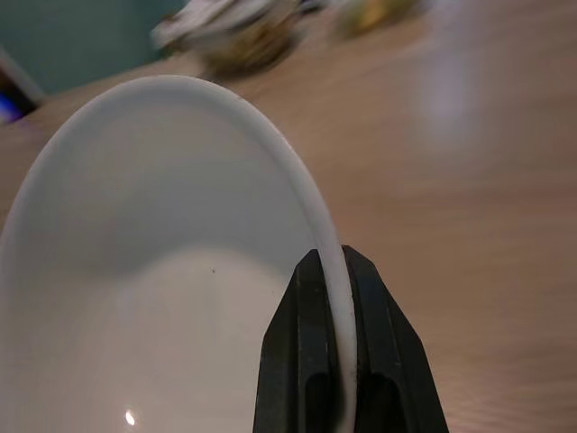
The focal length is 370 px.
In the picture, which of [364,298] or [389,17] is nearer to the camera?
[364,298]

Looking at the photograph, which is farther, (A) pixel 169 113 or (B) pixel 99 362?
(B) pixel 99 362

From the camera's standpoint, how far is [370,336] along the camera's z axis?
0.222ft

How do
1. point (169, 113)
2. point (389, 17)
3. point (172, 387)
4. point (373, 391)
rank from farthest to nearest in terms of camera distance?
point (389, 17) > point (172, 387) > point (169, 113) > point (373, 391)

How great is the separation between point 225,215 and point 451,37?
0.32m

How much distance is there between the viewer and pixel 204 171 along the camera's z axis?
12.0 cm

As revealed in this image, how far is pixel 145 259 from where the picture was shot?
5.62 inches

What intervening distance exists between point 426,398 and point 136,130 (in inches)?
4.28

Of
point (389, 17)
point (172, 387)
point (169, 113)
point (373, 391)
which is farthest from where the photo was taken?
point (389, 17)

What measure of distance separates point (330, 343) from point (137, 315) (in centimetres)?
9.9

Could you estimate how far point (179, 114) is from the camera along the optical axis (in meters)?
0.10

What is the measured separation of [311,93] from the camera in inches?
13.94

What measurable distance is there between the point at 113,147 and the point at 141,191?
1.8cm

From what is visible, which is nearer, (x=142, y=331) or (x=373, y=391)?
(x=373, y=391)

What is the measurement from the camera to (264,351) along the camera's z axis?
0.07m

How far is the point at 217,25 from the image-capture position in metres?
0.42

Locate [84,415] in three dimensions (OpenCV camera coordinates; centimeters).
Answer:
(-7.3, 7.3, 13.0)

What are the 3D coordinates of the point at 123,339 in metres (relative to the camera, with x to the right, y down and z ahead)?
(-0.062, 0.049, 0.139)

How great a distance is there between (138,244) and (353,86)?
25.8cm

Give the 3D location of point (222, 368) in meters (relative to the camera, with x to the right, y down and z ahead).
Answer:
(-0.022, 0.053, 0.123)

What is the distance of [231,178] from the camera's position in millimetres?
116

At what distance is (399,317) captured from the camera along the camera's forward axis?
0.241ft

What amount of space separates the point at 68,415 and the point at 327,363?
0.384 ft
